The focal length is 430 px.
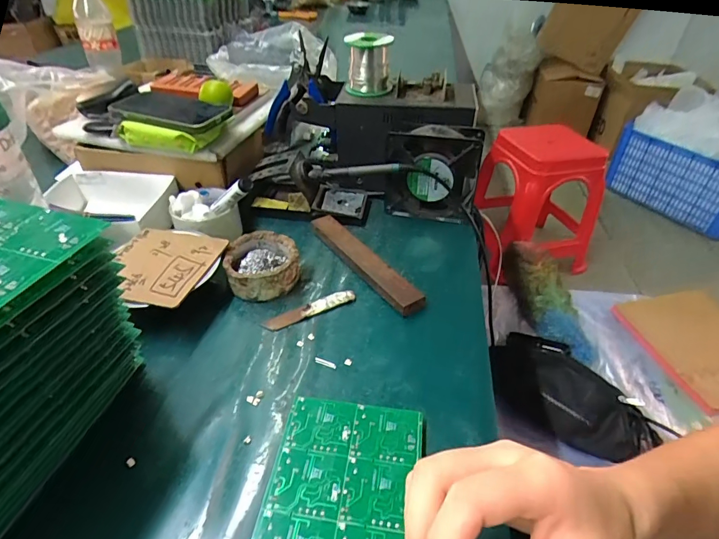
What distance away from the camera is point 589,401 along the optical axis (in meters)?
0.679

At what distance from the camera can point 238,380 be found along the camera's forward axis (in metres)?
0.385

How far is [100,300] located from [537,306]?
2.797ft

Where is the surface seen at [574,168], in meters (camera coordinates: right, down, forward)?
(0.773, -0.362, 1.533)

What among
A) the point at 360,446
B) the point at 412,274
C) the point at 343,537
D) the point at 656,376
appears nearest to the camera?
the point at 343,537

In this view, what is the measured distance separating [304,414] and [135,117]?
43.9cm

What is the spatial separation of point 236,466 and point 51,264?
191mm

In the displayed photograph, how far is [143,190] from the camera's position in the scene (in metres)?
0.612

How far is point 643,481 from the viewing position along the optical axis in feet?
0.816

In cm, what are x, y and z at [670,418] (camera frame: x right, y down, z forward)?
(55.1, 26.5, 76.2)

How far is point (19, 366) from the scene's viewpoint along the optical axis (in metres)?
0.251

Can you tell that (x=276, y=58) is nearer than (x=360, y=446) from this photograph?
No

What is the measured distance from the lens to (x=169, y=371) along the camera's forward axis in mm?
397

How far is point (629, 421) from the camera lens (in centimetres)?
64.9

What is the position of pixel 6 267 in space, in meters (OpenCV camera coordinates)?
(-0.204, -0.001, 0.245)

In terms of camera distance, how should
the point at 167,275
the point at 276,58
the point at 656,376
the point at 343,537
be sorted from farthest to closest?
the point at 656,376
the point at 276,58
the point at 167,275
the point at 343,537

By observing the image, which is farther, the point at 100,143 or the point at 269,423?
the point at 100,143

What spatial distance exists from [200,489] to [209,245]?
258 mm

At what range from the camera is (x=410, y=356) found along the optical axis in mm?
408

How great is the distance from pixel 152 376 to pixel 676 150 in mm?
2538

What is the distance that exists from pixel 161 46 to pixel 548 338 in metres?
1.269

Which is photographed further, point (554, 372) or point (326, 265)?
point (554, 372)

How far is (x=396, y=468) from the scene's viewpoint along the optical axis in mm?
314
